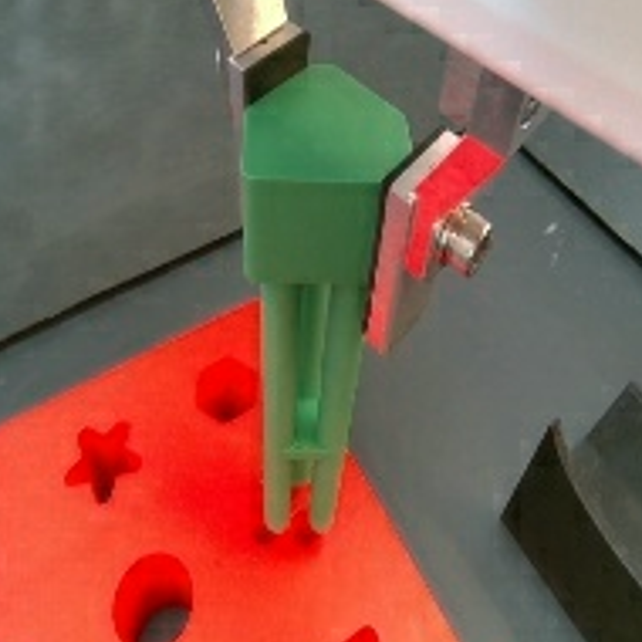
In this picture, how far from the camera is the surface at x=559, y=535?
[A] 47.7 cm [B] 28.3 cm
B

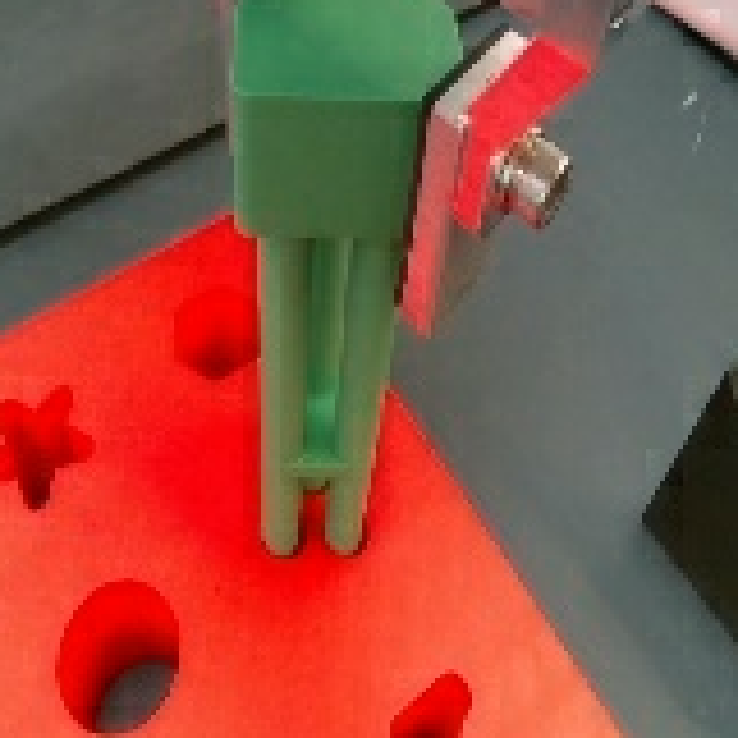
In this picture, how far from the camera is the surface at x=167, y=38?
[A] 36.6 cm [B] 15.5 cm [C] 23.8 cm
A

